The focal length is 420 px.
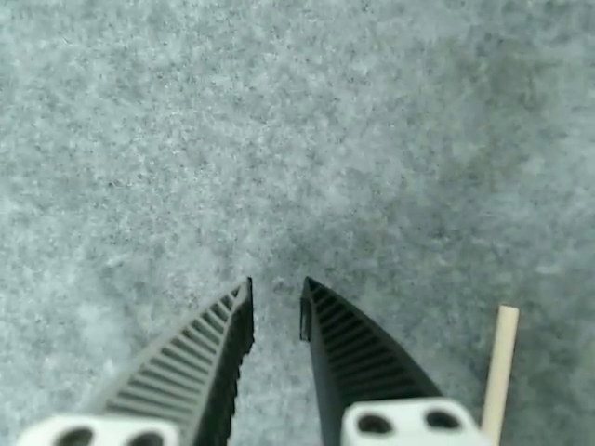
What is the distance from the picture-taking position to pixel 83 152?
154mm

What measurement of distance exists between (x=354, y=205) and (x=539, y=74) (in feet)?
0.24

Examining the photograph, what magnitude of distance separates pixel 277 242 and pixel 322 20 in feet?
0.25

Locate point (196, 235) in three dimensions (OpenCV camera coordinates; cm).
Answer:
(-3.6, 0.4, 15.0)

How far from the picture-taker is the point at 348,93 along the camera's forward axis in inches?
5.67

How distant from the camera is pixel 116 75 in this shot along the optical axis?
15.2 centimetres

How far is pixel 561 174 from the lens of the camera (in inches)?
5.48

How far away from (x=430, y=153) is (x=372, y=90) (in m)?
0.03

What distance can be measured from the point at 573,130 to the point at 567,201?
0.077ft

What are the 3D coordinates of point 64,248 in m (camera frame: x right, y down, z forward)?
(-0.085, 0.009, 0.154)

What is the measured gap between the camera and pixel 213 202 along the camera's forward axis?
0.15 meters

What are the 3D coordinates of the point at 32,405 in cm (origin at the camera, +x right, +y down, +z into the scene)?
(-9.7, 6.6, 15.4)

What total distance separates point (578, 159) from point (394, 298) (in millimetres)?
76

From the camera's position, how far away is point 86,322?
15.3 centimetres

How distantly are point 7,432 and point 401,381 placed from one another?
0.15 metres

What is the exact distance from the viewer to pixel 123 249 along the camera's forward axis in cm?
15.2

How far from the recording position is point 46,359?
154mm

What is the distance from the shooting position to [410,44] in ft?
0.46
